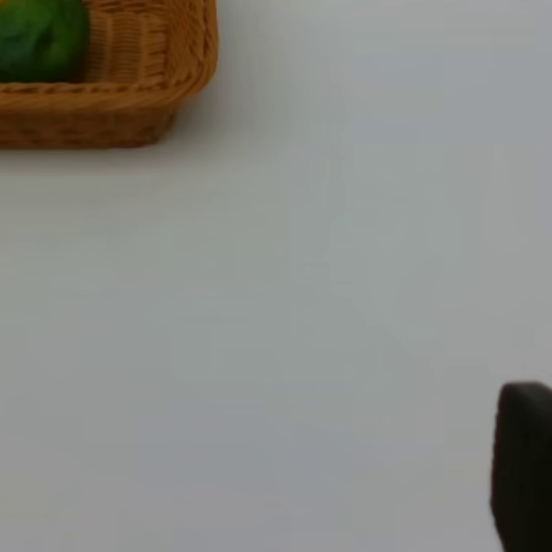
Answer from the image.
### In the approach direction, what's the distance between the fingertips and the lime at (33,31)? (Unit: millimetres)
Still 428 mm.

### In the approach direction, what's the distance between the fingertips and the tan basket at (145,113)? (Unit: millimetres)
Still 397 mm.

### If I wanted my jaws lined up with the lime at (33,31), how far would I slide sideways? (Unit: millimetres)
For the lime at (33,31): 76 mm left.

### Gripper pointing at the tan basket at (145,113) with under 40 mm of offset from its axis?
nope

